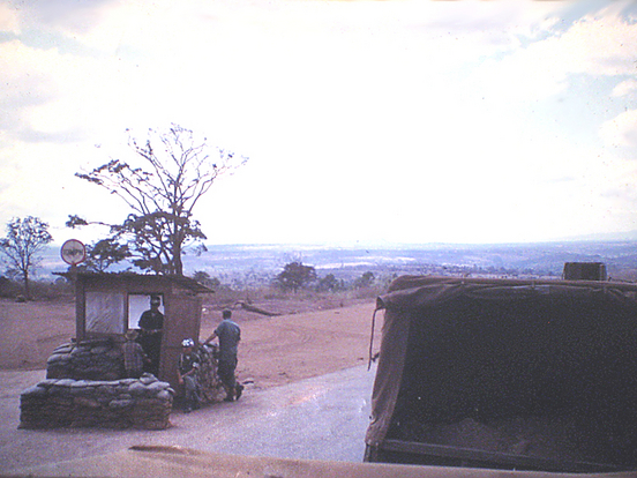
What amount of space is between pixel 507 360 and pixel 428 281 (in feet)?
8.13

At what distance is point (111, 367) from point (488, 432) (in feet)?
23.4

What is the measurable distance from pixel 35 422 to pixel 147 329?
314 cm

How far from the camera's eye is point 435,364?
8165mm

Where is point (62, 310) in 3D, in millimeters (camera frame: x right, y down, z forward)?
(-12150, 3377, 26828)

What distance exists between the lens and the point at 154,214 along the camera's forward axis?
3112 cm

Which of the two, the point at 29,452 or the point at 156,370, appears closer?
the point at 29,452

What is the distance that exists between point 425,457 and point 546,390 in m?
2.77

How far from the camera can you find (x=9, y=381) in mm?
13698

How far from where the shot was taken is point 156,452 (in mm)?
4357

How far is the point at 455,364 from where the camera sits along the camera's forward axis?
8.25m

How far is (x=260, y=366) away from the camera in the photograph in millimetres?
16992

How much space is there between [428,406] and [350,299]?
35.0m

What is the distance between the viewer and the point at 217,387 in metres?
12.5

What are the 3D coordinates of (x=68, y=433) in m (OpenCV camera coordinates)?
(-3.97, 3.09, 8.96)

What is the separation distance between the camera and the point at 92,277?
38.2 feet

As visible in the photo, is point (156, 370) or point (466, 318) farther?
point (156, 370)

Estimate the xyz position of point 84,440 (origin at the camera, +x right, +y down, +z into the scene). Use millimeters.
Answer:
(-3552, 3061, 8582)

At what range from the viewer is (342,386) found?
13.9 meters

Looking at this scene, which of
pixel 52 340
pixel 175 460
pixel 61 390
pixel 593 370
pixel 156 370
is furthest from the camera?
pixel 52 340

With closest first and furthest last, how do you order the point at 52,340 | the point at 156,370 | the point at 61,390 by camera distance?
the point at 61,390, the point at 156,370, the point at 52,340

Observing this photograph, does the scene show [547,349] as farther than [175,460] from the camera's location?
Yes

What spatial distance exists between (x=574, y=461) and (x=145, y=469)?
14.0 ft
